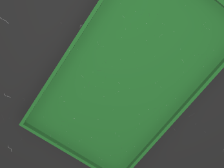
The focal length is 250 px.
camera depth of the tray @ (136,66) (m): 0.349
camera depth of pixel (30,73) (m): 0.360
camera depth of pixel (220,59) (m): 0.342
